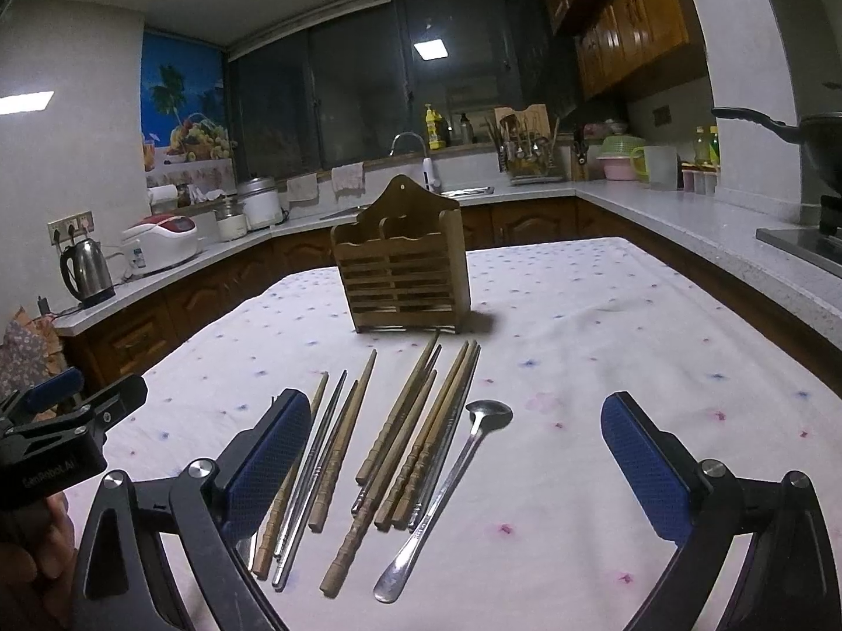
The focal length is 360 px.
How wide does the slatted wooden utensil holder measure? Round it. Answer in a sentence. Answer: The span of the slatted wooden utensil holder from edge to edge is 16 centimetres.
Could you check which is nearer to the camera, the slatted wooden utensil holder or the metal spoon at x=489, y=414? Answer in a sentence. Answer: Comparing the slatted wooden utensil holder with the metal spoon at x=489, y=414, the nearer to the camera is the metal spoon.
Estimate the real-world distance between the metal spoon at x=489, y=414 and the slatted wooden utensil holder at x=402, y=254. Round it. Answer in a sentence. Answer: The direct distance between the metal spoon at x=489, y=414 and the slatted wooden utensil holder at x=402, y=254 works out to 21 centimetres.
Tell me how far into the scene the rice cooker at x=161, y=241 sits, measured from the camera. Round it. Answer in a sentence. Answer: The rice cooker at x=161, y=241 lies at roughly 101 centimetres from the camera.
